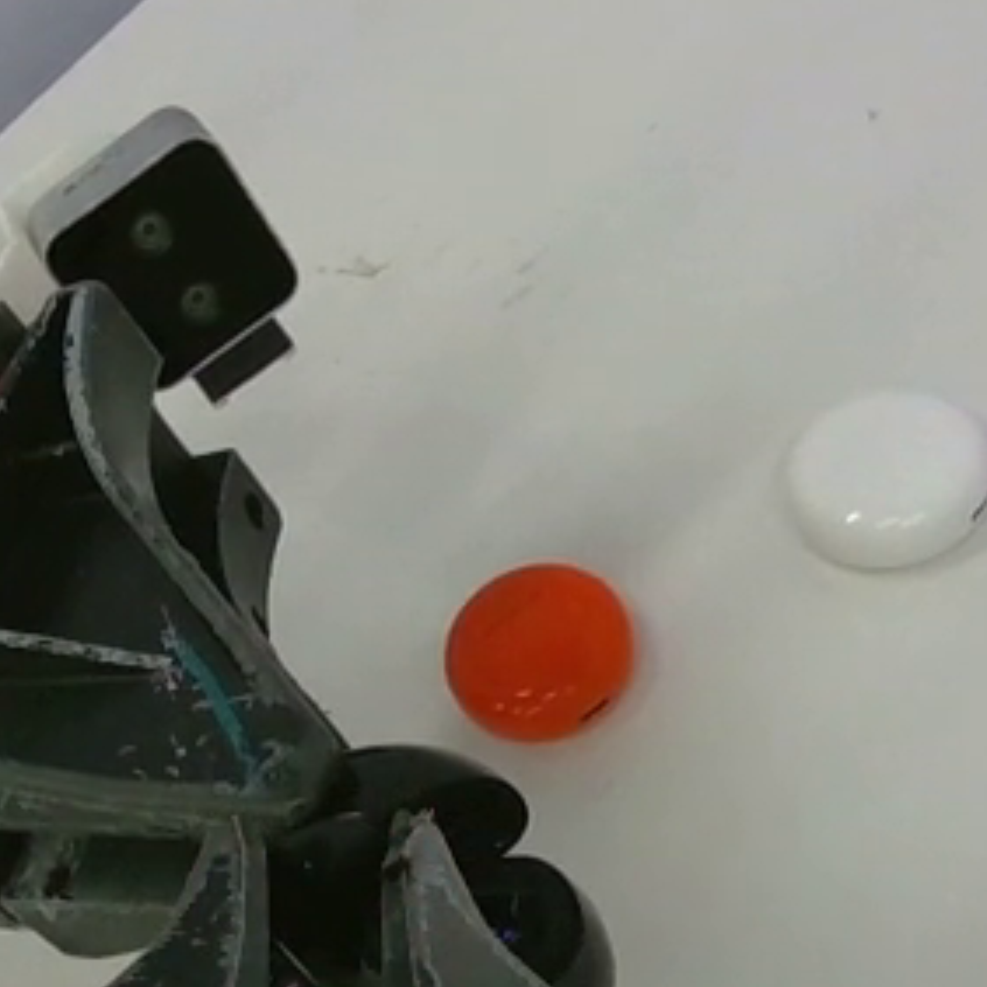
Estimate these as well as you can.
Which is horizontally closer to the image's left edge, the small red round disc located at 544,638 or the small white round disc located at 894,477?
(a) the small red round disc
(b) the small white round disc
(a) the small red round disc
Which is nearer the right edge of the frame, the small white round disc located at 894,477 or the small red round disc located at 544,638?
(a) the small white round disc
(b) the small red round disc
(a) the small white round disc
